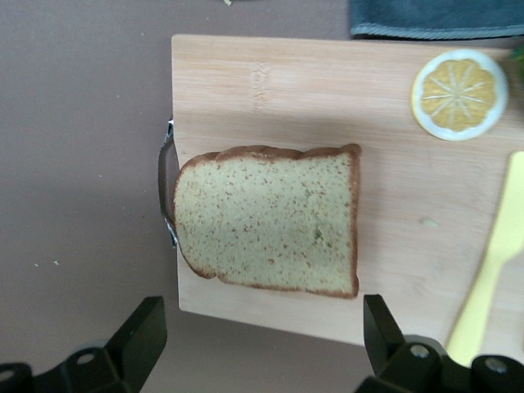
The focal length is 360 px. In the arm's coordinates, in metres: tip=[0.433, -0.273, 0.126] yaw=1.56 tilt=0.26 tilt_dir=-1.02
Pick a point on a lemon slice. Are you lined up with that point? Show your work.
Lemon slice: at (460, 92)
Going straight down, the gripper lands at: (303, 218)
Gap right in the image ≈ 0.102 m
Gap up in the image ≈ 0.090 m
Image right, in the arm's axes = (cos(yaw), sin(yaw)) = (cos(1.56), sin(1.56)) = (0.011, 1.000)
Image up, in the arm's axes = (-sin(yaw), cos(yaw)) = (-1.000, 0.011)
Move = gap right * image right + gap up * image up = 0.102 * (0.011, 1.000) + 0.090 * (-1.000, 0.011) = (-0.089, 0.103) m
Target = tip + move = (0.433, -0.273) + (-0.089, 0.103) = (0.344, -0.170) m
Distance to move = sqrt((-0.089)^2 + 0.103^2) = 0.136 m
Lined up (within 0.02 m)? 0.136 >= 0.02, so no
